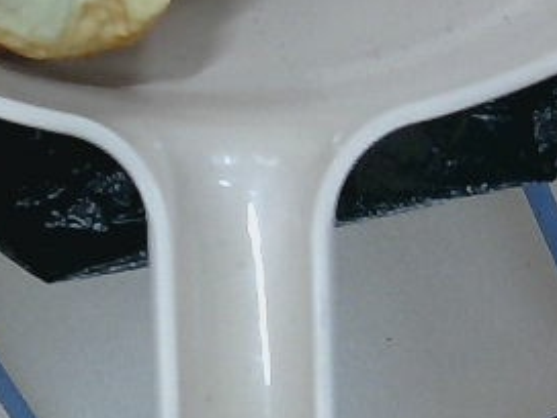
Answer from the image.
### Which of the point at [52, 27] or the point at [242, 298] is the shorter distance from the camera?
The point at [242, 298] is the nearer one.

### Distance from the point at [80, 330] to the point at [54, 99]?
Somewhere around 26.8 cm.

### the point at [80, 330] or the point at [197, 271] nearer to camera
The point at [197, 271] is nearer.

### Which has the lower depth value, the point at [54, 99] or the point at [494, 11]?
The point at [54, 99] is nearer the lens.

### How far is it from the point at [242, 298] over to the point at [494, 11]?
Best guess: 8.8 cm.

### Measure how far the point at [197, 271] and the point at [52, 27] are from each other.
7.2 cm or so.

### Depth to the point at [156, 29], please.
It's about 20.4 cm away.

